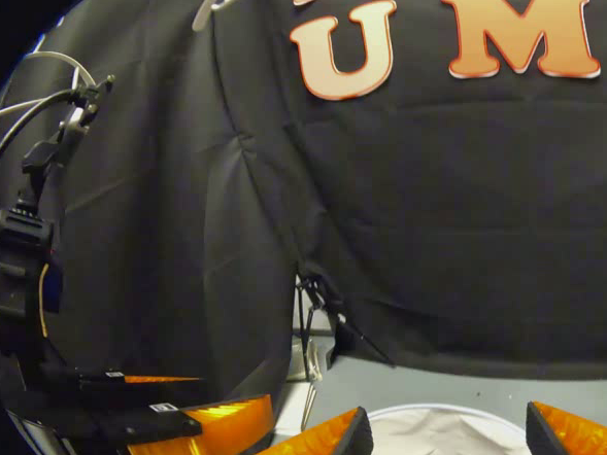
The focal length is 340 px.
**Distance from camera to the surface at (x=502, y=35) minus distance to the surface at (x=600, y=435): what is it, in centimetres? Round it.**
50 centimetres more distance.

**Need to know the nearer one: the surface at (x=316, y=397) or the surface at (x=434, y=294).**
The closer one is the surface at (x=434, y=294).

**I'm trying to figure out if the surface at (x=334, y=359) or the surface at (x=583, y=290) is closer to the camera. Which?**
Should be the surface at (x=583, y=290).

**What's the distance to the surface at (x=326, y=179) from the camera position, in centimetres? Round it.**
Looks like 98 centimetres.

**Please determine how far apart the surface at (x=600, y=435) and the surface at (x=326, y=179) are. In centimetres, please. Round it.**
About 95 centimetres.

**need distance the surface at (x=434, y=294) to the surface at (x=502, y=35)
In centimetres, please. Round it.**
Looks like 85 centimetres.

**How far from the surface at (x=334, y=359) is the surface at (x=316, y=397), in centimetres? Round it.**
It's about 21 centimetres.

